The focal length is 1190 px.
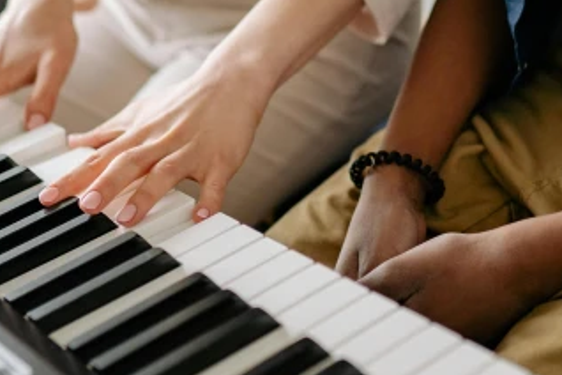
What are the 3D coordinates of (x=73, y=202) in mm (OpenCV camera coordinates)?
(-147, 10, 849)

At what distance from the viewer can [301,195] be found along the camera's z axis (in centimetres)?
136

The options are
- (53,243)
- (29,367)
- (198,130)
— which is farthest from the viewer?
(198,130)

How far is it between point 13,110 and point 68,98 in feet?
1.28

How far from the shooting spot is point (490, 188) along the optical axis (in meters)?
1.09

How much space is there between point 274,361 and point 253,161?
0.65 meters

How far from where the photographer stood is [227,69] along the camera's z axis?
1.05 m

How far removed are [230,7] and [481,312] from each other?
642 millimetres

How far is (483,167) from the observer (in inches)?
43.5

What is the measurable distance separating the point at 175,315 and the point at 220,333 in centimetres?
3

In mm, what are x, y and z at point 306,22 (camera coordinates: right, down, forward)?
(24, -157, 1121)

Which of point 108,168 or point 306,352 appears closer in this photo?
point 306,352

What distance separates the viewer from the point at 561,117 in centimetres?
108

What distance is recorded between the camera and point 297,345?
675mm

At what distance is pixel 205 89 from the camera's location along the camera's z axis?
3.35ft

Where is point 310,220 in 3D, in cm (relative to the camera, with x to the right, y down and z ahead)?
(3, 3, 115)

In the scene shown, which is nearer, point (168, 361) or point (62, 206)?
point (168, 361)

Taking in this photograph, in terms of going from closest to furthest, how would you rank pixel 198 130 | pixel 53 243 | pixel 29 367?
pixel 29 367, pixel 53 243, pixel 198 130

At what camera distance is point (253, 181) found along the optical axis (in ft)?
4.28

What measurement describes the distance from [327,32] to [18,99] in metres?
0.37

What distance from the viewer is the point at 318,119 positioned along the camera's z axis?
4.41 feet

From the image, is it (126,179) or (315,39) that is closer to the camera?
(126,179)

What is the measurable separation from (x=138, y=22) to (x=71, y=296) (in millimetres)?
799
